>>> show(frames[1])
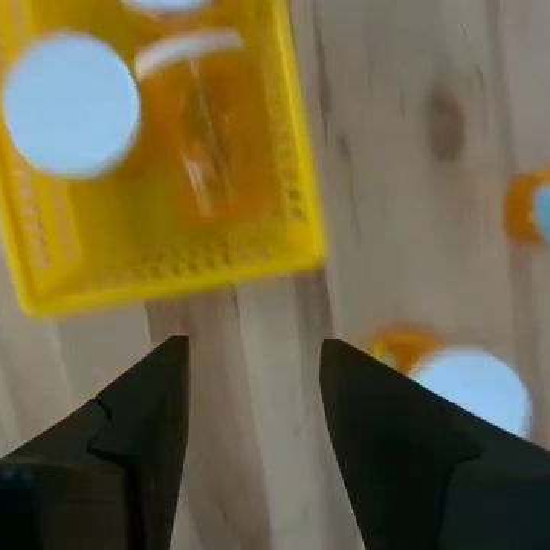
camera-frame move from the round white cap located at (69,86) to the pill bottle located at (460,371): 13 centimetres to the right, 10 centimetres down and 2 centimetres forward
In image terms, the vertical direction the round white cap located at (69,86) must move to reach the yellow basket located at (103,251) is down.
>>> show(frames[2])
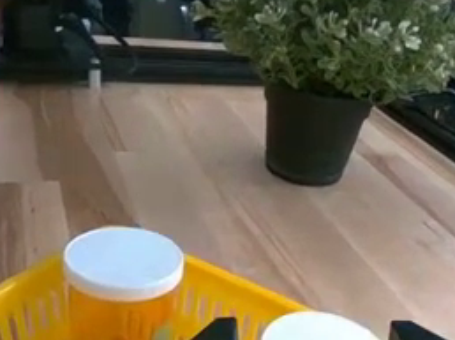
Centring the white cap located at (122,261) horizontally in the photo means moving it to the right.
